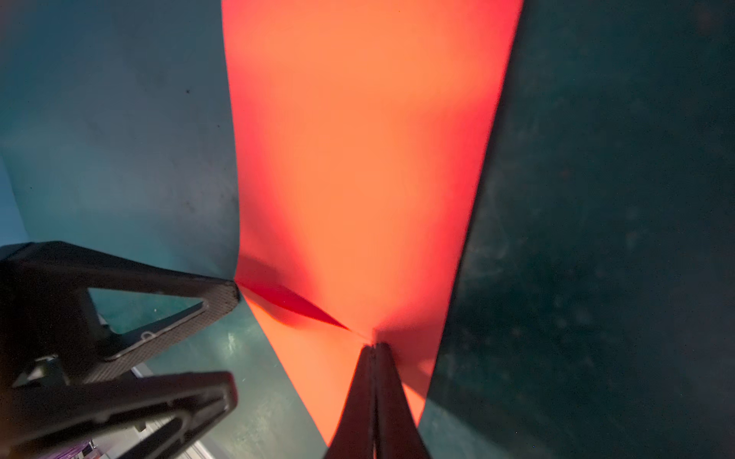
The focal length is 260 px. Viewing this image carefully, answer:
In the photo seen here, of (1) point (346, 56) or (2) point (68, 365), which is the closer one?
(1) point (346, 56)

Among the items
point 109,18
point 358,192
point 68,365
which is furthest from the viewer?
point 109,18

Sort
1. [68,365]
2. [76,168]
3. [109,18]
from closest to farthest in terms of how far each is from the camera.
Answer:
[68,365] < [109,18] < [76,168]

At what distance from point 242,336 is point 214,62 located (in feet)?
0.417

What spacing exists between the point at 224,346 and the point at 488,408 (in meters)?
0.149

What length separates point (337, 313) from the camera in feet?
0.331

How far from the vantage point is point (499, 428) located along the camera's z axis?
0.262 ft

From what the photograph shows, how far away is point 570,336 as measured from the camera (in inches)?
2.53

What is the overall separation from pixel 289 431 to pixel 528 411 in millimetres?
127

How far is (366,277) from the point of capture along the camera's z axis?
89 millimetres

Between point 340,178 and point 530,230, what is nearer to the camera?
point 530,230

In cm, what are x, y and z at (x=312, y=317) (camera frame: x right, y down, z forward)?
(-2.3, 4.0, 10.7)

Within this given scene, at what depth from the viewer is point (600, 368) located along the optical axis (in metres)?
0.063

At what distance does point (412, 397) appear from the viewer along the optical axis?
0.093 meters

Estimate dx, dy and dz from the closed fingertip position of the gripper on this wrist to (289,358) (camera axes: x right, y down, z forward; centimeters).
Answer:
(-3.8, 1.5, 3.1)

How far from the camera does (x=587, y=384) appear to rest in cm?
6.5

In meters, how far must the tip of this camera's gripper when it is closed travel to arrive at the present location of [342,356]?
0.015

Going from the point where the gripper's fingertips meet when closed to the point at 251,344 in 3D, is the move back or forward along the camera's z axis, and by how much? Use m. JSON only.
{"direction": "forward", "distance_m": 0.046}

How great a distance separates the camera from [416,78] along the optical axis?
6.5 centimetres

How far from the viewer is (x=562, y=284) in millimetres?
63

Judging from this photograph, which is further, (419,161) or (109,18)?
(109,18)

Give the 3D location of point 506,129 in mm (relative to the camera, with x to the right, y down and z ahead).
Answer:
(32, -19, 61)

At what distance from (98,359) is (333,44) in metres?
0.154

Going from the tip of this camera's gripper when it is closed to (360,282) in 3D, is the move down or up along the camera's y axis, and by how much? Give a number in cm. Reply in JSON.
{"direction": "up", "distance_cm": 2.8}

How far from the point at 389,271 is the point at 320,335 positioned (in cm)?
4.7

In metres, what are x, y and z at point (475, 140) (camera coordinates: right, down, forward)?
(0.026, -0.017, 0.063)

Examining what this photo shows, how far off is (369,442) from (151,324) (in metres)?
0.122
